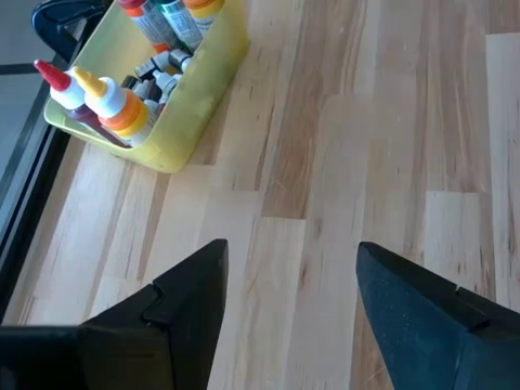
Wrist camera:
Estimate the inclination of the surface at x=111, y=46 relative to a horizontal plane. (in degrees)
84
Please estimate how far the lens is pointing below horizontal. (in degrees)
63
